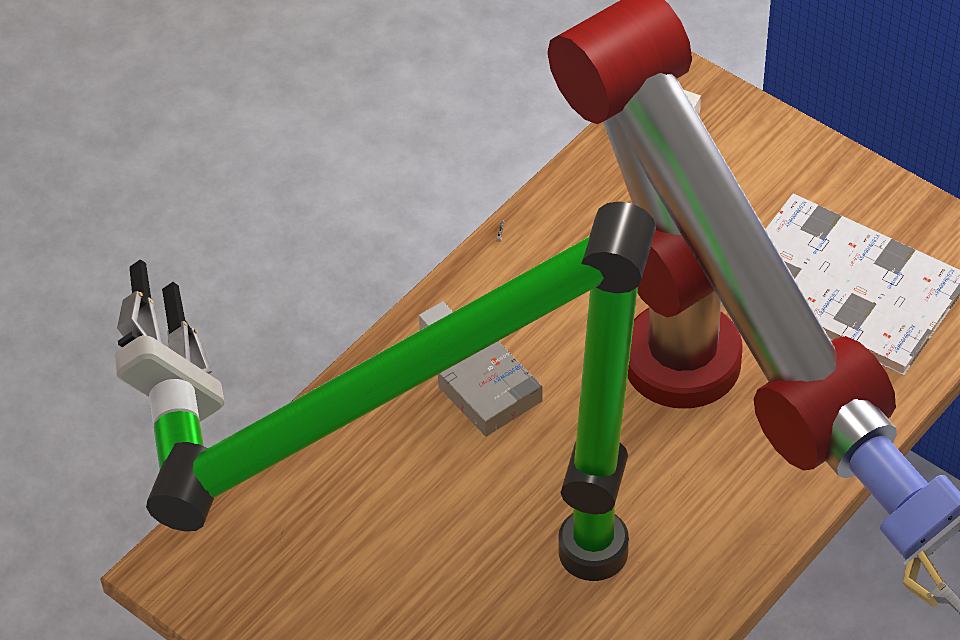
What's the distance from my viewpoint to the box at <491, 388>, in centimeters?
264 cm.
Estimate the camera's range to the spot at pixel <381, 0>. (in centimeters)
422 cm.
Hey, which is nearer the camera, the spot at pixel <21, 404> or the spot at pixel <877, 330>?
The spot at pixel <877, 330>.
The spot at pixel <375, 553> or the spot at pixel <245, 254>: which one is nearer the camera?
The spot at pixel <375, 553>.
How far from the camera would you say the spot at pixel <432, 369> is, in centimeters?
216 cm.
